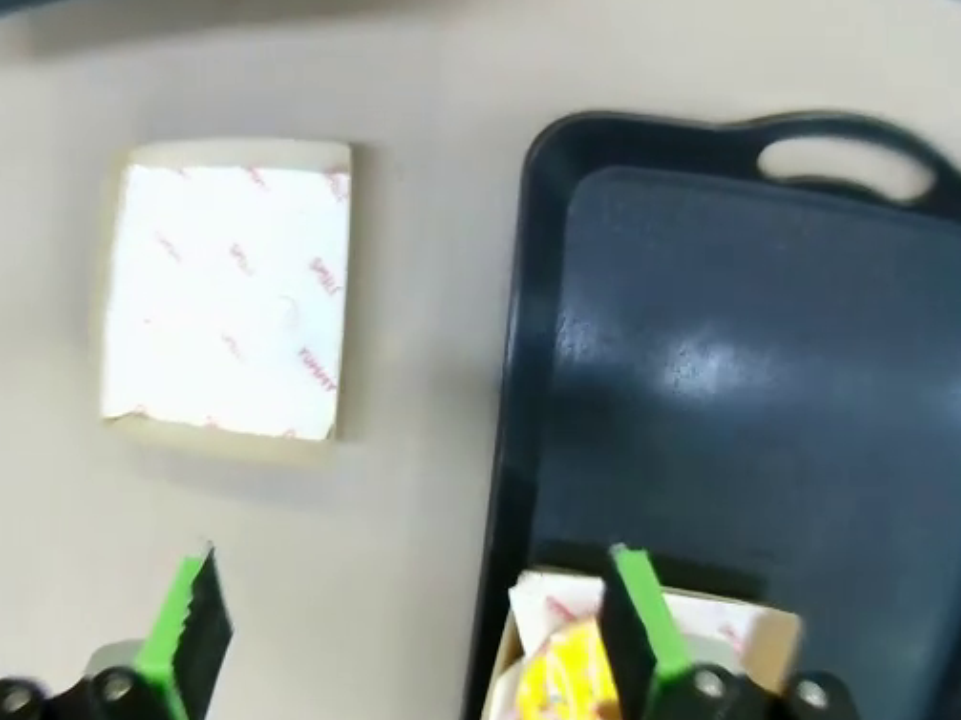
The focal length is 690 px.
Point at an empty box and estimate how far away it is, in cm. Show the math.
Pixel: (228, 293)
Edge pixels: (211, 452), (230, 138)
Apparent size = sqrt((230 - 211)^2 + (452 - 138)^2) = 315 px
Actual size ≈ 16.4 cm
Distance = focal length * actual size / apparent size = 690 * 16.4 / 315 = 35.9 cm
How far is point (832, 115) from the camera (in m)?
0.225
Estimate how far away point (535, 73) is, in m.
0.289
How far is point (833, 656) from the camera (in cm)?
28.6
